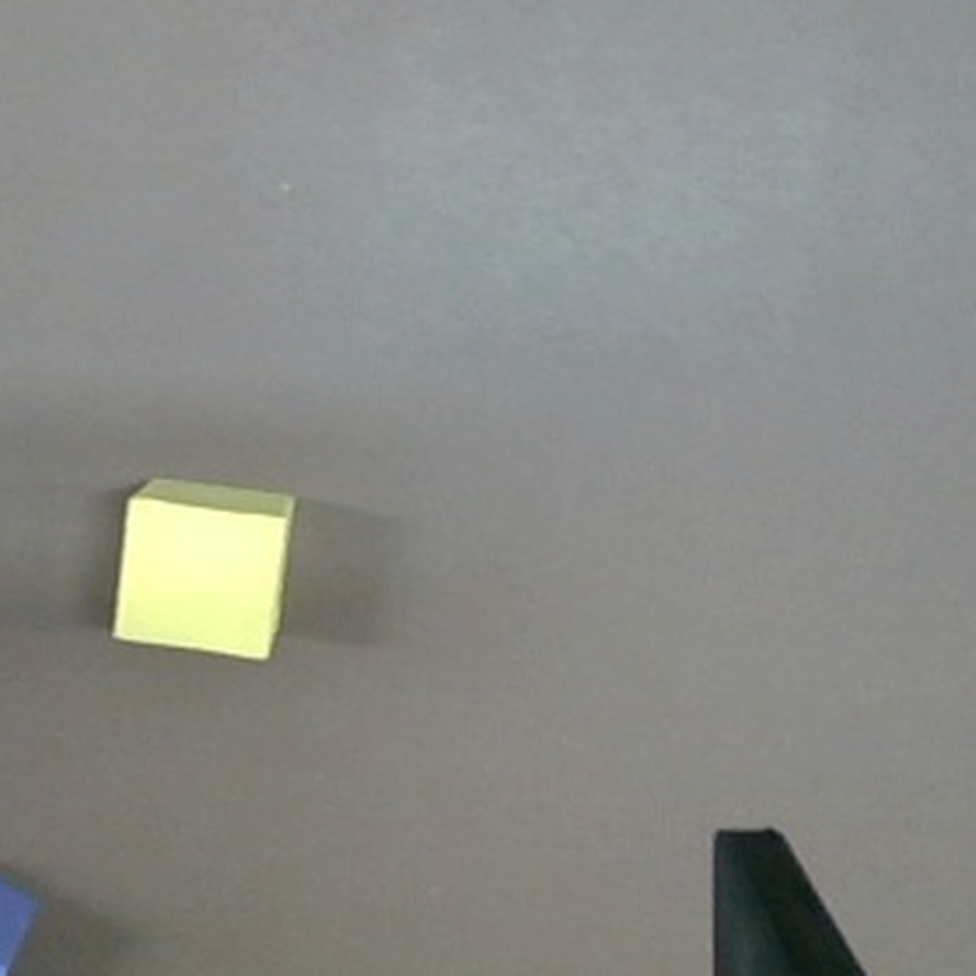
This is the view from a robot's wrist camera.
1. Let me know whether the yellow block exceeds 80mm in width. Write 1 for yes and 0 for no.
0
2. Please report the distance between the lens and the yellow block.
Roughly 551mm.
